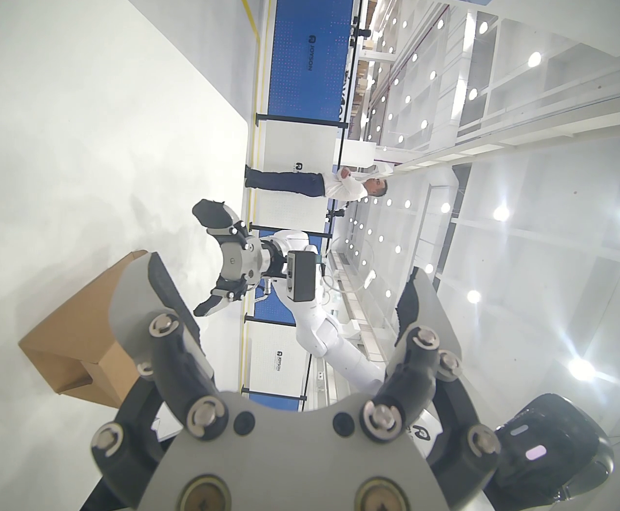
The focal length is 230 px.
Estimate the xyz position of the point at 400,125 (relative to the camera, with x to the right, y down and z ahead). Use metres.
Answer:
(2.077, -2.959, 5.385)

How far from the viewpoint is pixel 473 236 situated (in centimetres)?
425.7

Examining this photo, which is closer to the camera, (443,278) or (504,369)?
(504,369)

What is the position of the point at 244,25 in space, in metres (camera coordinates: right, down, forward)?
(-0.622, -2.234, 2.124)

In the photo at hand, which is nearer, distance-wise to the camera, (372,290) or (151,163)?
(151,163)

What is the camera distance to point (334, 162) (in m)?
3.196

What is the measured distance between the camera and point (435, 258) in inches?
197.37

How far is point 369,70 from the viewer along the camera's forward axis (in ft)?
18.065

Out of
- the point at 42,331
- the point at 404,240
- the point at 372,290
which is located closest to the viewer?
the point at 42,331

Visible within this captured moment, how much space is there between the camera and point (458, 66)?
12.351ft

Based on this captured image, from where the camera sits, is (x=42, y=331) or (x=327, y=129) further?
(x=327, y=129)

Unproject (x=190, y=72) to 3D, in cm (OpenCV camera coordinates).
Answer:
(-19.9, -30.7, 36.7)

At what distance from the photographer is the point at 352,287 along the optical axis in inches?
269.25

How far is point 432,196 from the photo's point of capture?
16.658 feet

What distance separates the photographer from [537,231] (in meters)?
3.244

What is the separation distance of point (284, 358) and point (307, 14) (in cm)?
482.1

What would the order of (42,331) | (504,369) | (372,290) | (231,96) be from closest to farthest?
(42,331) → (231,96) → (504,369) → (372,290)

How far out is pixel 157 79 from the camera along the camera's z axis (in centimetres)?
29.4

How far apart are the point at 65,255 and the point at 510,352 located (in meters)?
5.043

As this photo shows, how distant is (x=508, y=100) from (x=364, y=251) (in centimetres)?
440.1

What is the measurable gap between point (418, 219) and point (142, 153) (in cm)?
571.0

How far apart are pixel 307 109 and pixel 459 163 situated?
313.4 centimetres

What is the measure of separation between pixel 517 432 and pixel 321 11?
396.2 cm
